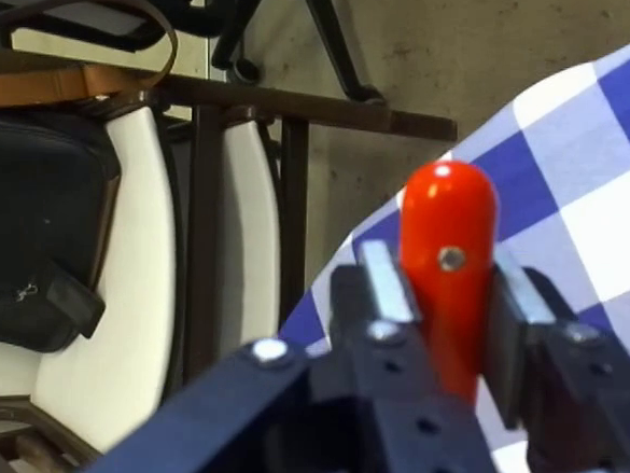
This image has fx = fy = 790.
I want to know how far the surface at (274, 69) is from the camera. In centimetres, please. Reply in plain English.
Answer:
The z-distance from the camera to the surface at (274, 69) is 181.3 cm.
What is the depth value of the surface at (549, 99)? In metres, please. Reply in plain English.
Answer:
From the lens, the surface at (549, 99) is about 0.370 m away.
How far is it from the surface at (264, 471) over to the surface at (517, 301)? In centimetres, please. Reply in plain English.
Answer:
The real-world distance between the surface at (264, 471) and the surface at (517, 301) is approximately 5.9 cm.
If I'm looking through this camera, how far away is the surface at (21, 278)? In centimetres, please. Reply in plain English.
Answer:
The surface at (21, 278) sits 114.2 cm from the camera.
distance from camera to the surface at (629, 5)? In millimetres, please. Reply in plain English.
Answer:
Looking through the camera, the surface at (629, 5) is about 1179 mm away.
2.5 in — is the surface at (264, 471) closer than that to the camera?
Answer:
No
